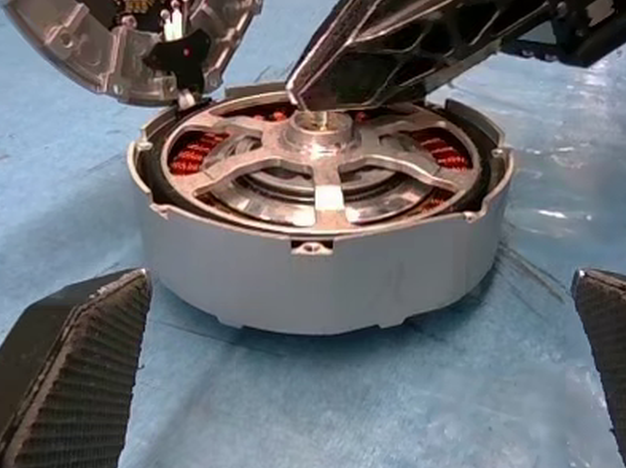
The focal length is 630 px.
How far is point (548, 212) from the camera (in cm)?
18.9
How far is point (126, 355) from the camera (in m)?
0.095
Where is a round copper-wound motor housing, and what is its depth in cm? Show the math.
Location: (290, 222)
Edge pixels: (140, 198), (501, 227)
Size in pixels = sqrt((501 - 140)^2 + (227 - 198)^2) = 362 px
True size ≈ 7.8 cm
Depth = focal length * true size / size in pixels = 630 * 7.8 / 362 = 13.6 cm
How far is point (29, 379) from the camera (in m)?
0.067
